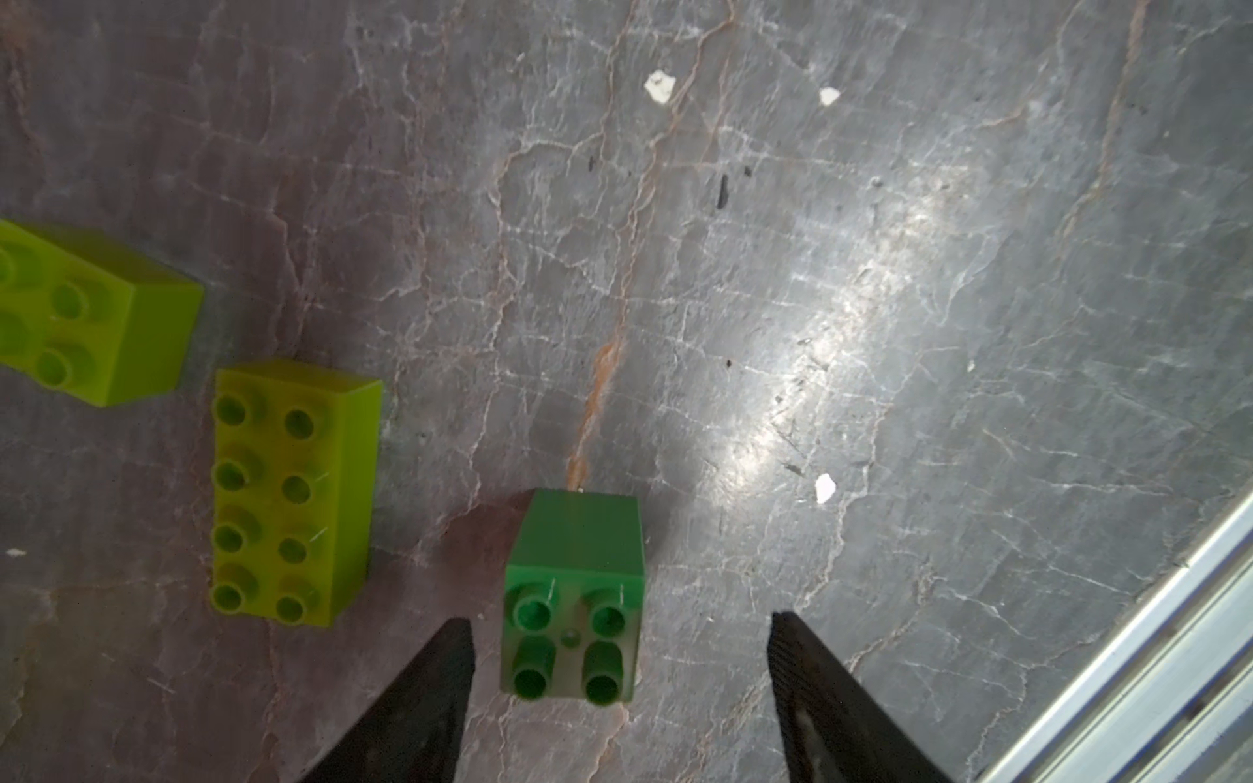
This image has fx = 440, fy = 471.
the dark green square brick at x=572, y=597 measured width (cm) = 3.1
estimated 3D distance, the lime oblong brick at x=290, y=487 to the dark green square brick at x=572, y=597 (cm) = 7.6
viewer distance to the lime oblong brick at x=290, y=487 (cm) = 11.0
